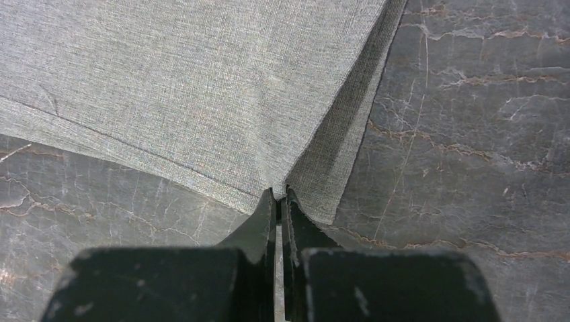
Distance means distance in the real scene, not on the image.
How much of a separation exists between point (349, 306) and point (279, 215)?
0.283 ft

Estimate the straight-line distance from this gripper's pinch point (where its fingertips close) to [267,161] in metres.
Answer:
0.027

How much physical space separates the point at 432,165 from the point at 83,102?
0.714 ft

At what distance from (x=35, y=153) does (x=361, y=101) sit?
0.223m

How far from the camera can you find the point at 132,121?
7.27 inches

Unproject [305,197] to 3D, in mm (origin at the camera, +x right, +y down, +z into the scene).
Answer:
(13, 20, 168)

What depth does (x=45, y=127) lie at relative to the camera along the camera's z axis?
0.651 ft

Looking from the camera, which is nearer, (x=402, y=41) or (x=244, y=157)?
(x=402, y=41)

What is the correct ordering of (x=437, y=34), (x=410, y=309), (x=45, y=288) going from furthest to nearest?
(x=45, y=288) → (x=437, y=34) → (x=410, y=309)

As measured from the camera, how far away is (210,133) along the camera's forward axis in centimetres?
17.5

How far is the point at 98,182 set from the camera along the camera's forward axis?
195mm

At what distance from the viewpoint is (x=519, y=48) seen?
0.138 metres

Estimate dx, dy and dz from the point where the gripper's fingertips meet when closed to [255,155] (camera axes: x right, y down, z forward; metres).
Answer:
(-0.015, -0.021, 0.021)

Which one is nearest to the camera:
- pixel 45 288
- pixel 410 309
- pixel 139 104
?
pixel 410 309

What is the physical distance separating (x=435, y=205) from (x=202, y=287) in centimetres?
15.2

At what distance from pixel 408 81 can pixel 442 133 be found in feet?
0.106

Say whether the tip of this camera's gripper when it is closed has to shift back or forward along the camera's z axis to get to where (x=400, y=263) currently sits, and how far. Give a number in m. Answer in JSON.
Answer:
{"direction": "back", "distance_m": 0.116}

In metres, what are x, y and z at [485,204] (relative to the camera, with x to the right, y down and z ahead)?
(0.105, 0.022, 0.149)

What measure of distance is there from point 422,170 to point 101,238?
21.1cm

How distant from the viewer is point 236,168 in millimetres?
174

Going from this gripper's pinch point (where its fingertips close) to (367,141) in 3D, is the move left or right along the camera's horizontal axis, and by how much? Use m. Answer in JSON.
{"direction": "right", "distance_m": 0.047}

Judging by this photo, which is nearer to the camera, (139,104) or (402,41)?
(402,41)

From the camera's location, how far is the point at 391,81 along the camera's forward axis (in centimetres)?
15.1

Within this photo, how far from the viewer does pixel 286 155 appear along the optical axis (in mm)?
166

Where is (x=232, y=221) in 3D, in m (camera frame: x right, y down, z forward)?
(-0.031, 0.036, 0.179)

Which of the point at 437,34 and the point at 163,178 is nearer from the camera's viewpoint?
the point at 437,34

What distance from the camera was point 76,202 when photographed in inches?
7.90
